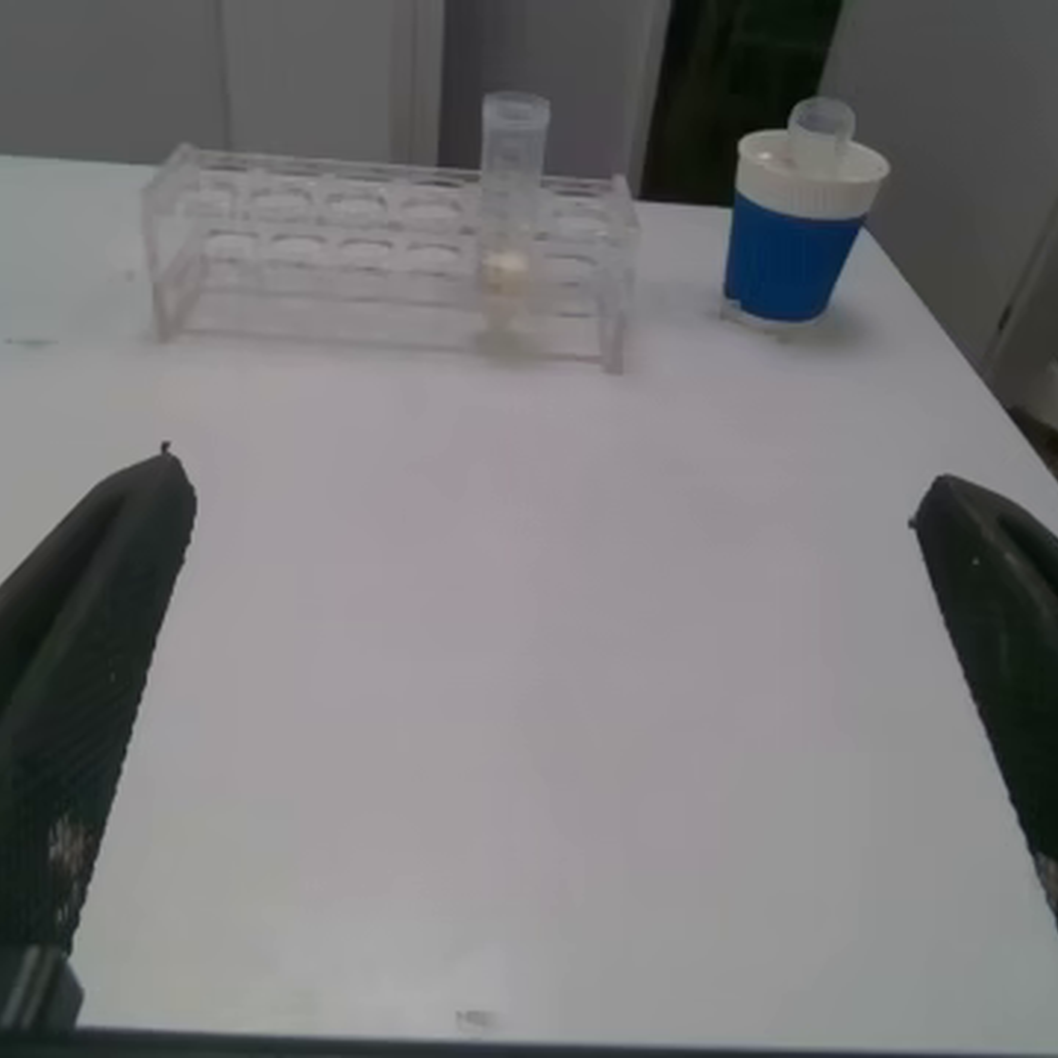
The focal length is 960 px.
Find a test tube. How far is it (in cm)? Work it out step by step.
Position in the image: (512, 107)
Edge pixels: (504, 313), (516, 93)
Size in pixels = sqrt((516 - 504)^2 + (313 - 93)^2) = 220 px
True size: about 10.1 cm
Depth = focal length * true size / size in pixels = 960 * 10.1 / 220 = 44.1 cm
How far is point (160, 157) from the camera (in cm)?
138.4
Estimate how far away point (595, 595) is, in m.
0.360
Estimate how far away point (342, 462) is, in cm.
41.4
